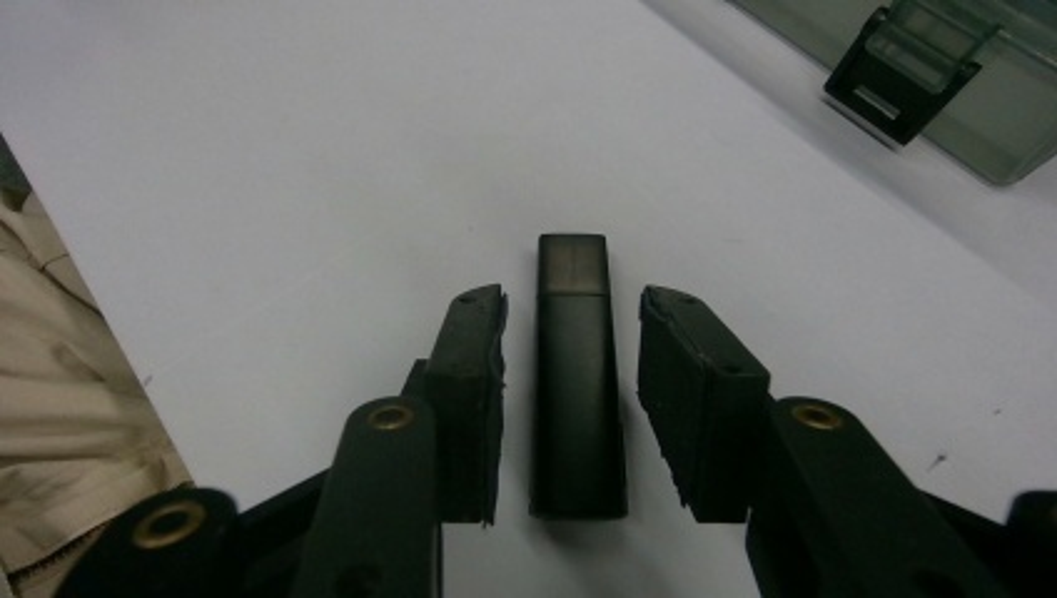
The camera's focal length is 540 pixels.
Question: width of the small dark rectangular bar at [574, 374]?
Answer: It measures about 1.6 centimeters.

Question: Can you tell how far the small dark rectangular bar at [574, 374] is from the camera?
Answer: Its depth is about 10.9 centimeters.

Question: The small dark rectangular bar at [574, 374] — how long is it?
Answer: Roughly 6.0 centimeters at its longest.

